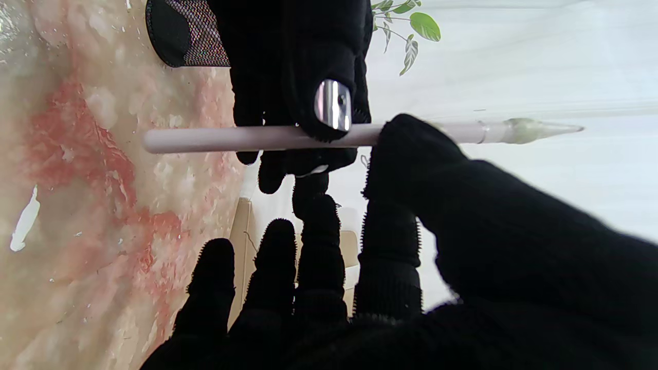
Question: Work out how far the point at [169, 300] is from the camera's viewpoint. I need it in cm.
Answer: 37.3 cm

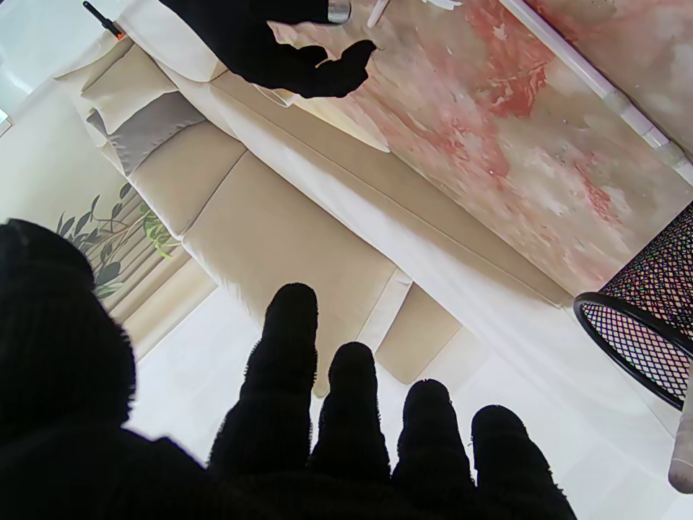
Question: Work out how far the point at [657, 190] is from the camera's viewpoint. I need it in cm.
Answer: 25.8 cm

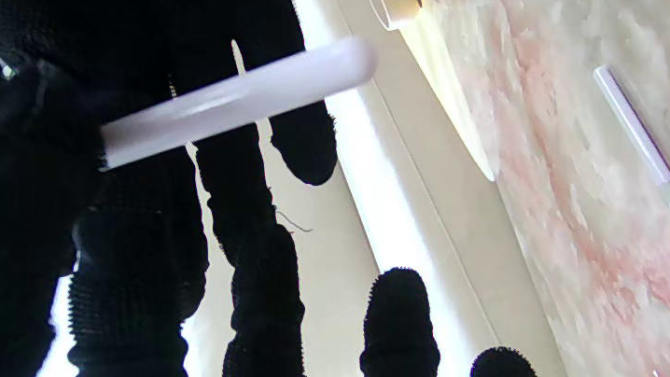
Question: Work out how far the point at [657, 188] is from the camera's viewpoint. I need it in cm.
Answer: 30.0 cm

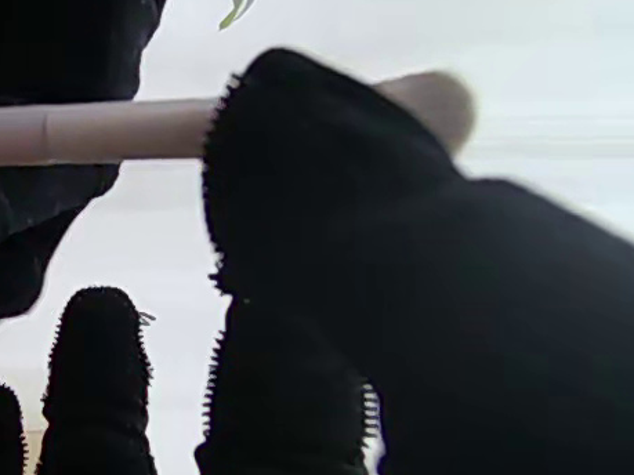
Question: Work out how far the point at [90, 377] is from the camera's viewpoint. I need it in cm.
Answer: 14.2 cm

